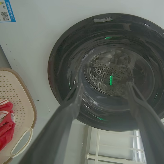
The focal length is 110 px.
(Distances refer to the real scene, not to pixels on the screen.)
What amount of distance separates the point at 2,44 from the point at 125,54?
0.497m

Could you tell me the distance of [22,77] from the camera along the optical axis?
1.927 feet

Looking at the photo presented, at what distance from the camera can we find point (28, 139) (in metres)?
0.508

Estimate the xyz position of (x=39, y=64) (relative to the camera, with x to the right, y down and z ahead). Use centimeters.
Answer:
(-17.5, -7.2, 50.8)

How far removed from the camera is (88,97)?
1.750 feet

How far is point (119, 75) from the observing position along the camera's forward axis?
458mm

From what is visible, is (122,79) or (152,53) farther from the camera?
(122,79)

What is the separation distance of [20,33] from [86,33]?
0.864 ft

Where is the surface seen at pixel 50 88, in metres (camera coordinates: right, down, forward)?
(-0.147, 0.031, 0.573)

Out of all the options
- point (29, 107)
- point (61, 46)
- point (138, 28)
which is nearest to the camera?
point (138, 28)

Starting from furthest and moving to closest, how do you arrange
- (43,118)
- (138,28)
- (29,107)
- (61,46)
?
(43,118) > (29,107) > (61,46) > (138,28)

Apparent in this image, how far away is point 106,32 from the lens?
315mm

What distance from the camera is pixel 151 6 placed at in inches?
10.18

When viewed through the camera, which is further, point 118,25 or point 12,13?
point 12,13

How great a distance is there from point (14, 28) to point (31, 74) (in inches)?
7.68

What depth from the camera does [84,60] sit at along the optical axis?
0.425m

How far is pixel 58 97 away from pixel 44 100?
0.152 metres

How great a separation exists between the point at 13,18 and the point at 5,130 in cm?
40.9

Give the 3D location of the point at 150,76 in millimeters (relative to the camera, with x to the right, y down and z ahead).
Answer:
(250, -22, 368)

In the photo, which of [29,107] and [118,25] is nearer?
[118,25]

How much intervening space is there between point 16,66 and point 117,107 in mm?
496

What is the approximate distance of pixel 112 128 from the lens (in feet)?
1.726

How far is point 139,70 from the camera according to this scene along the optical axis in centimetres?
39.5
